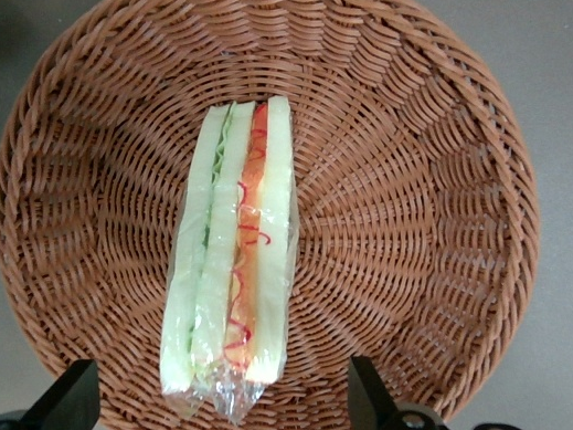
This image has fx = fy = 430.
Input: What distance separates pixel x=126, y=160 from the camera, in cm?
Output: 26
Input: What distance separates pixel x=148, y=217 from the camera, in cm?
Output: 27
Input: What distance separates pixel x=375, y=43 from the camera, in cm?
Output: 21
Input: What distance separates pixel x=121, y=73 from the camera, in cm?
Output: 23
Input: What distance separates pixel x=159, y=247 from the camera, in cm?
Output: 28
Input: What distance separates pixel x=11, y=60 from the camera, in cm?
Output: 27
